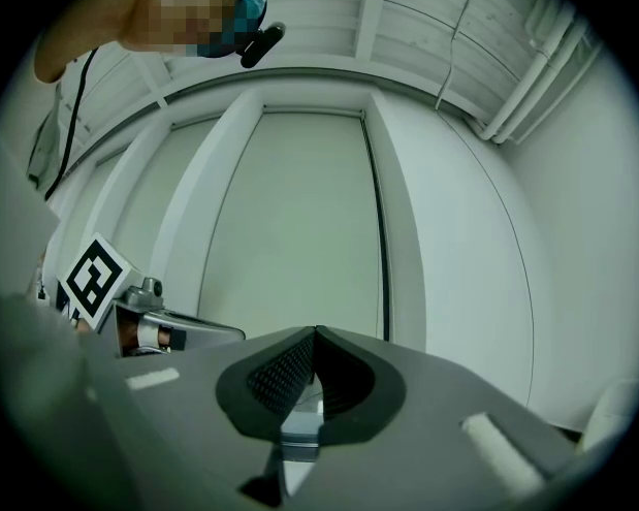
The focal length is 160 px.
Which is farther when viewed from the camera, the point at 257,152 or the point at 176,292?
the point at 257,152

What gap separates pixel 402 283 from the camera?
51.9cm

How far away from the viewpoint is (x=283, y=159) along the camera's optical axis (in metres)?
0.736

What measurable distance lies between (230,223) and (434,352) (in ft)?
2.830

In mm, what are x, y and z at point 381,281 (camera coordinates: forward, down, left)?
(589, 102, -245)

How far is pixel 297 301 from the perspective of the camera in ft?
1.799

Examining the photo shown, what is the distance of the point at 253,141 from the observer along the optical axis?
775mm

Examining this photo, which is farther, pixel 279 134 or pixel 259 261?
pixel 279 134

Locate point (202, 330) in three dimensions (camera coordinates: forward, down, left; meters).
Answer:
(0.115, 0.069, 0.107)

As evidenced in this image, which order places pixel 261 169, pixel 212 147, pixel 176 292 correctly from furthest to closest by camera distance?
pixel 261 169, pixel 212 147, pixel 176 292

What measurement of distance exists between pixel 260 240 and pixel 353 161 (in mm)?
632

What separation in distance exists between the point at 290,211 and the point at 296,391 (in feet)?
2.112

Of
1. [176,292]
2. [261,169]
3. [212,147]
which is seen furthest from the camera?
[261,169]

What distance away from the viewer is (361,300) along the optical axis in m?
0.565

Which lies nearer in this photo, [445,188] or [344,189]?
[445,188]

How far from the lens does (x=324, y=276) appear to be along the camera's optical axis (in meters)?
0.581

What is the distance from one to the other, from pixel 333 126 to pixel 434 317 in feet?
3.795

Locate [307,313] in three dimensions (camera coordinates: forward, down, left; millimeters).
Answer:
(540, 208, 44)

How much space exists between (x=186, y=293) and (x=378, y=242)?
774 mm

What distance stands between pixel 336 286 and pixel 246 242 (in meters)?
0.399

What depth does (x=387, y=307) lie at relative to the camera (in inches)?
22.42

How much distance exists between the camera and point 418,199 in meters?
0.470

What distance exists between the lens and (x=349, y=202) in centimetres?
67.9
